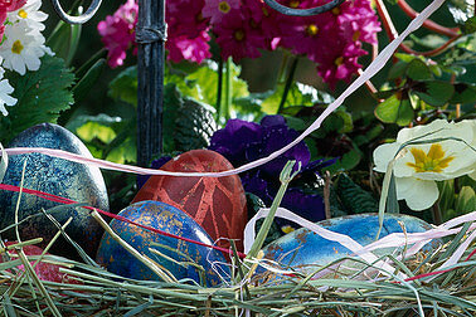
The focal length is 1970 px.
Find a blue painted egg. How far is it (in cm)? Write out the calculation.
Position in the image: (333, 253)
Edge pixels: (260, 266), (430, 223)
Size in the image = √((430 - 260)² + (266 - 223)²) = 175 px
Actual size ≈ 7.5 cm
Distance = focal length · actual size / size in the image = 1970 · 7.5 / 175 = 84.4 cm
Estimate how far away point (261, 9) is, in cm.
104.5
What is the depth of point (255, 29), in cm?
104.9
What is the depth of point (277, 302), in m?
0.77
